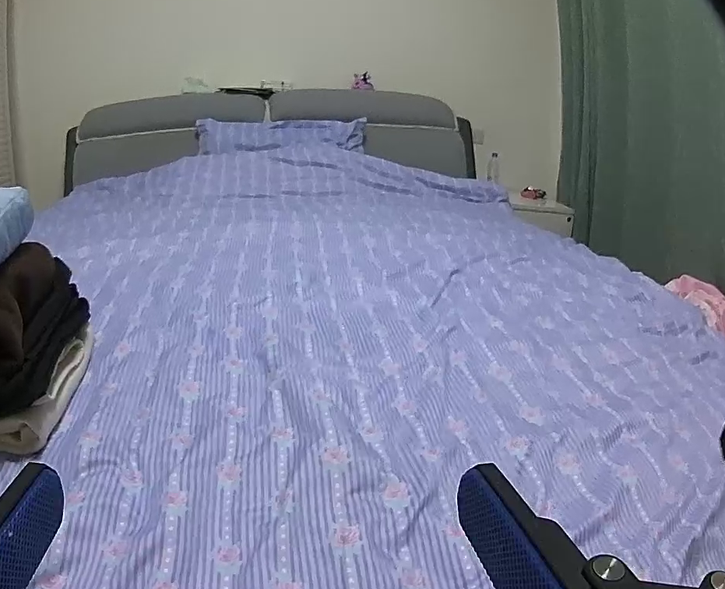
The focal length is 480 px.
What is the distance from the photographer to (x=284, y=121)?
6.371 ft

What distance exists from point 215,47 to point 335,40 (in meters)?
0.575

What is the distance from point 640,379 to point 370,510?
1.476ft

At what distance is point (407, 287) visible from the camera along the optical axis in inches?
31.42

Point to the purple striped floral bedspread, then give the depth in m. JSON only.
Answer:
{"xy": [306, 364], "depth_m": 0.545}

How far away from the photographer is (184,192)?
4.884ft

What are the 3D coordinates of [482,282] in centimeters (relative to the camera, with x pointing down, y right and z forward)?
(-2.4, 21.7, 85.1)

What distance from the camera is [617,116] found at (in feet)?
5.926

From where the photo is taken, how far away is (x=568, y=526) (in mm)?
361

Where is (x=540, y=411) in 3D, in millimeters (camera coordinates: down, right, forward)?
(124, 204, 504)

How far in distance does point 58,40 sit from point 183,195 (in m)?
1.378

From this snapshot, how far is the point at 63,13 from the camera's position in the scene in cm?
178.2

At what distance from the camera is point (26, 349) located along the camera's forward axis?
36.8 centimetres

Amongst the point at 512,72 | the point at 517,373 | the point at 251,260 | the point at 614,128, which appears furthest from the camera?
the point at 512,72

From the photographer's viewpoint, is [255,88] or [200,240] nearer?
[200,240]

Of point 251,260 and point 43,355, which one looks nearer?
point 43,355

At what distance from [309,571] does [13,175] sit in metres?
2.522

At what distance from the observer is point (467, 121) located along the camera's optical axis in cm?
224.4
